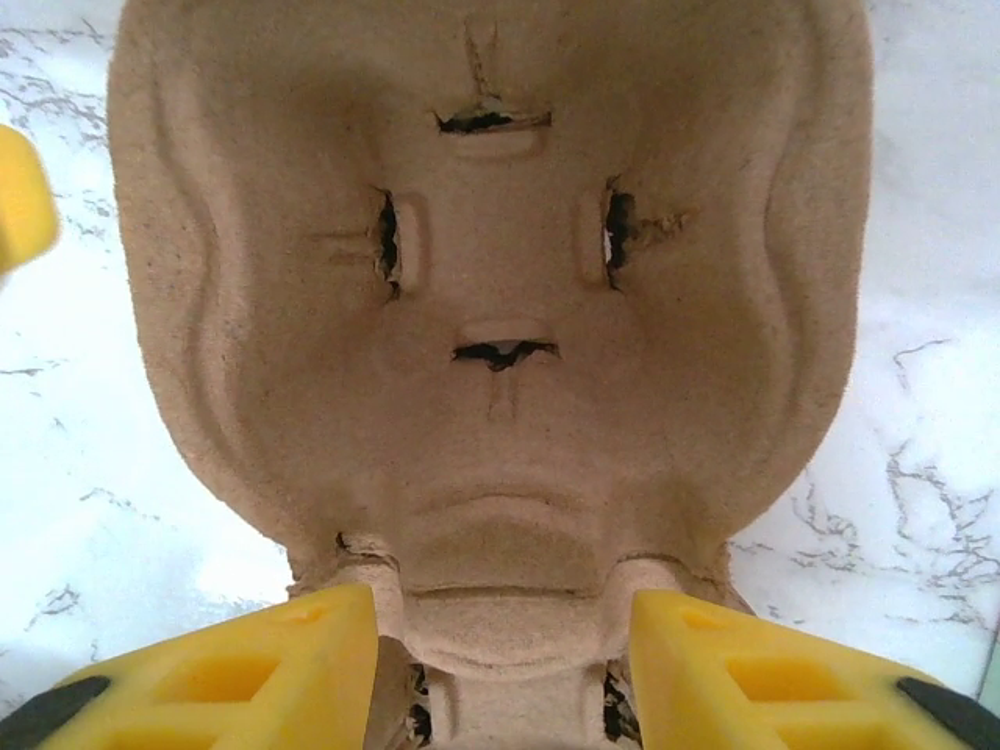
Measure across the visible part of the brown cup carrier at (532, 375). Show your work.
Actual size ≈ 10.4 cm
Endpoints: (149, 375), (846, 375)
Size in pixels = 846 - 149 = 697 px
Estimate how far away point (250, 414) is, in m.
0.098
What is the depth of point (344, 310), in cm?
11.6
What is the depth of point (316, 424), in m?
0.107
